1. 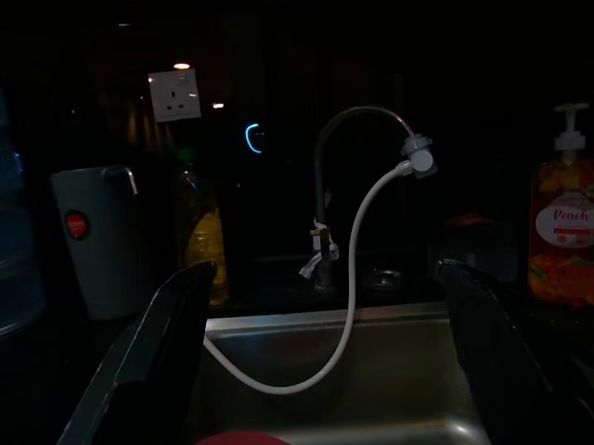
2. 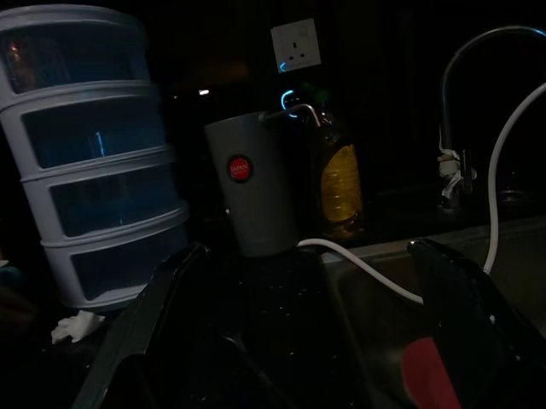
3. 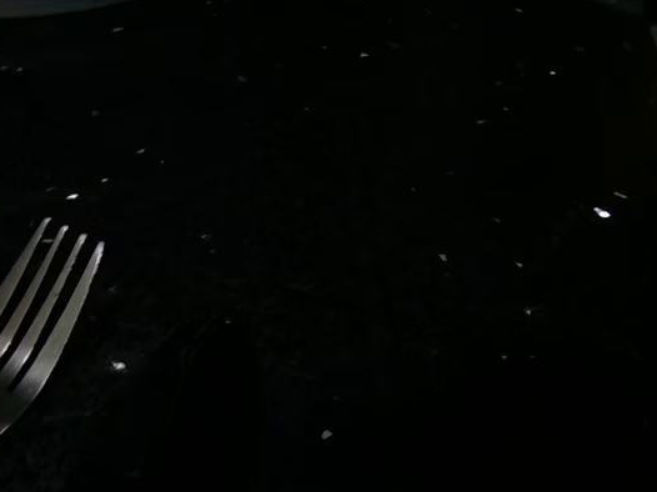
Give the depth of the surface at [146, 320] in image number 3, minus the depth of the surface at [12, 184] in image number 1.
-444 mm.
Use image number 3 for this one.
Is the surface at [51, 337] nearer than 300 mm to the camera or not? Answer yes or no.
Yes.
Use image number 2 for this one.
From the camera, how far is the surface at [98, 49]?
Approximately 503 mm.
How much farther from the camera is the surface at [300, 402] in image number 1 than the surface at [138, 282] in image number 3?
441 mm.
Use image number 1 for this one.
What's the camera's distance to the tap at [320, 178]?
Approximately 604 mm.
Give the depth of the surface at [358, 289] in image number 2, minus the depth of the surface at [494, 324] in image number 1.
478 mm.
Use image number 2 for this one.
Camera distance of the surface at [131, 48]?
Approximately 545 mm.
